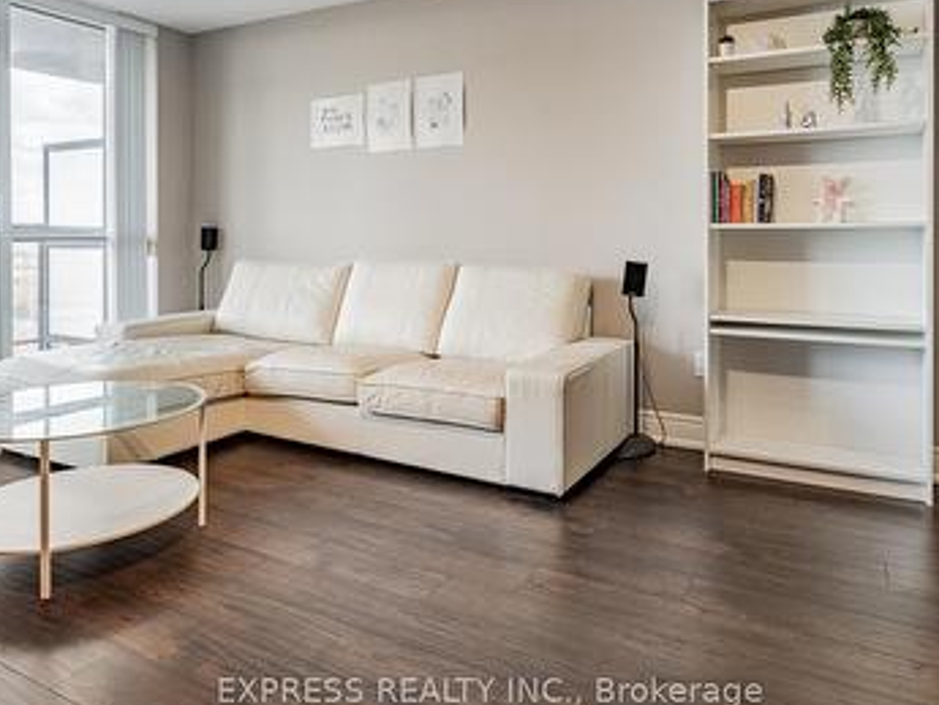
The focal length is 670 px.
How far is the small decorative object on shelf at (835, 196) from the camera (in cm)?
288.5
